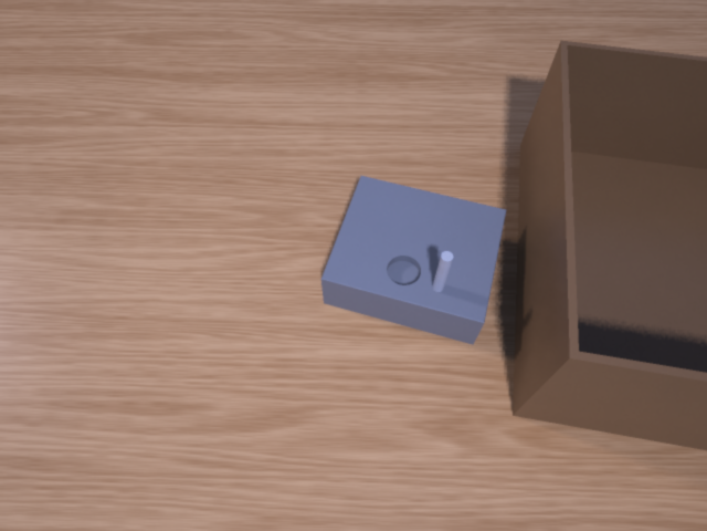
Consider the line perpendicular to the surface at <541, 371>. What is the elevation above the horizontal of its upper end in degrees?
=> Roughly 0°
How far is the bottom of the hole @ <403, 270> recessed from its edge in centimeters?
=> Roughly 0.6 centimetres
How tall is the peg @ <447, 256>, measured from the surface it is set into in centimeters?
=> Roughly 3.3 centimetres
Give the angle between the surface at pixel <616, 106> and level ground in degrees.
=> Roughly 90°
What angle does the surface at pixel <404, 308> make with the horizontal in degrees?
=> Roughly 90°
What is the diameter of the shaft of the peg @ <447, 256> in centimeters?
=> Roughly 0.6 centimetres
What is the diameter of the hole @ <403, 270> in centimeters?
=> Roughly 1.9 centimetres
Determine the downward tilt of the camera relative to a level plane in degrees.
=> Roughly 59°
